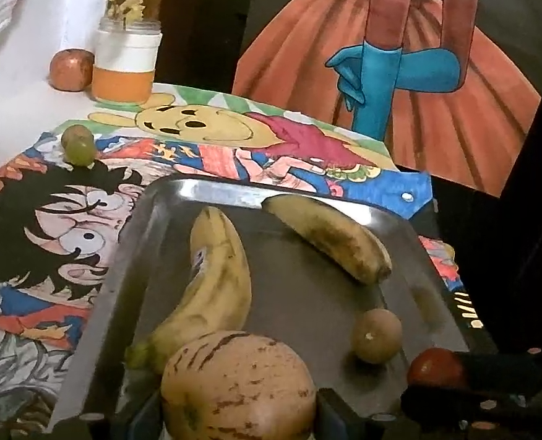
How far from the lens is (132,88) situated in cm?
54.8

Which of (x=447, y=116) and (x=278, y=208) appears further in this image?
(x=447, y=116)

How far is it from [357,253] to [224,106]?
37.7 centimetres

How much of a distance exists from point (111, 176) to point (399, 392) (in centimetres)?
28.0

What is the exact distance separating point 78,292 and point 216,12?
717 mm

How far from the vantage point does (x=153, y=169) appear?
0.389 metres

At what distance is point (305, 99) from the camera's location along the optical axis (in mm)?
872

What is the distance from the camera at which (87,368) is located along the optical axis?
172 millimetres

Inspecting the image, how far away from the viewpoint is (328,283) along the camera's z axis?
0.964 feet

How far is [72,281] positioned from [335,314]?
0.503ft

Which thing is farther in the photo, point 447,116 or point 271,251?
point 447,116

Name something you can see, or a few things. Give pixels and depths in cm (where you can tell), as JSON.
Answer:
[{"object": "striped melon", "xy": [237, 407], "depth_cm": 12.1}, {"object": "steel tray", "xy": [398, 258]}]

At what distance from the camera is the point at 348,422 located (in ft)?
0.351

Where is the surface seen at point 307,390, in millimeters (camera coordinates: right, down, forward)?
(12, 51, 131)

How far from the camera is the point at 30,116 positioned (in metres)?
0.464

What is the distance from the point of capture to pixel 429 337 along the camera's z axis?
25.9 cm

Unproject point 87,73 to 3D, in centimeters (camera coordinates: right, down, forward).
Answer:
(-24.4, -20.7, 57.1)
